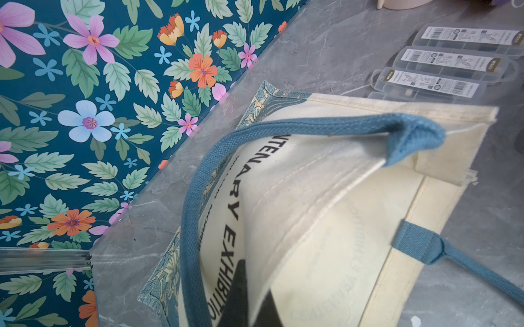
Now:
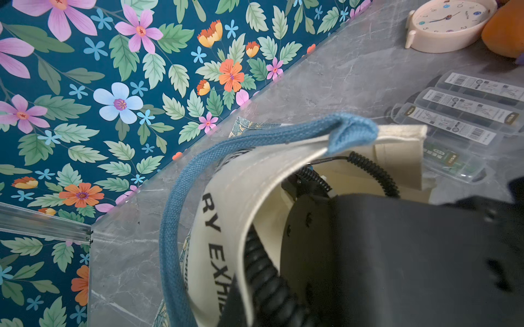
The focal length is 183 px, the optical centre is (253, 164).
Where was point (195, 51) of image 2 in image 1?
[158, 51]
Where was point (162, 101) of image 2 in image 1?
[135, 111]
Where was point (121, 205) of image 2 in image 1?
[115, 224]
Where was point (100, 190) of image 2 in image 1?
[90, 213]
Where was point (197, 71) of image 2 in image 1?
[165, 73]
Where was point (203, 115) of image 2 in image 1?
[181, 118]
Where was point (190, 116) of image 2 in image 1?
[168, 121]
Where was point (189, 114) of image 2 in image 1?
[166, 120]
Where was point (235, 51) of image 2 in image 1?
[201, 44]
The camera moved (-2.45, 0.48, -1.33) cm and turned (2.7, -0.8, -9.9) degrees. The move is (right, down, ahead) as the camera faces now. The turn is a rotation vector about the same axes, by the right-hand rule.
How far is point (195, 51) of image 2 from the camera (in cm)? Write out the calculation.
Same point in image 1: (158, 51)
Lens distortion: small, but non-square pixels can throw off triangulation
Depth ≈ 41.8 cm
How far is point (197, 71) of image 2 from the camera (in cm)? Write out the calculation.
Same point in image 1: (165, 73)
Lens distortion: small, but non-square pixels can throw off triangulation
Depth ≈ 44.4 cm
